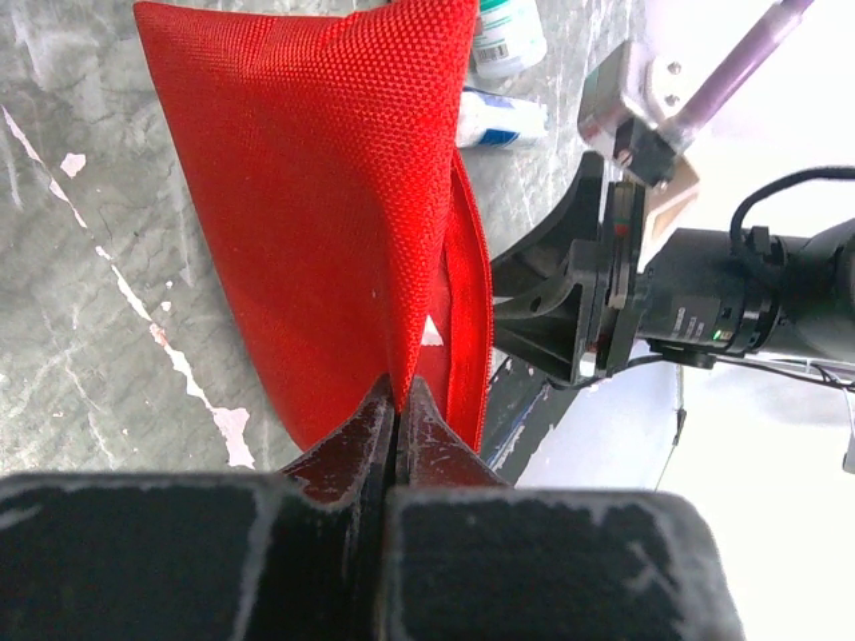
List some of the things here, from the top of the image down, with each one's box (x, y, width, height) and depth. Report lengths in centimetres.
1. white plastic bottle: [473, 0, 75, 79]; 30.7 cm
2. white plastic bottle: [456, 87, 92, 61]; 31.1 cm

